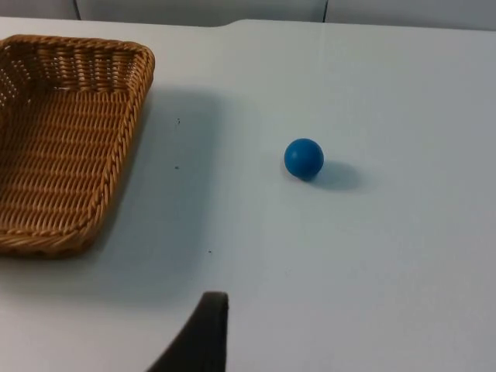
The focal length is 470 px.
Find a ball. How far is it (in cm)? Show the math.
Location: (303, 157)
Edge pixels: (286, 148), (321, 168)
Size in the image = √((321 − 286)² + (168 − 148)²) = 40 px
True size ≈ 4.2 cm
Depth = focal length × true size / size in the image = 470 × 4.2 / 40 = 49.4 cm
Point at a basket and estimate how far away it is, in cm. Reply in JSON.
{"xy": [124, 156], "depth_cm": 44.8}
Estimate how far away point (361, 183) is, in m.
0.504
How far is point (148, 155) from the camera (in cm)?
52.2
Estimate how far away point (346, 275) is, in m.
0.433
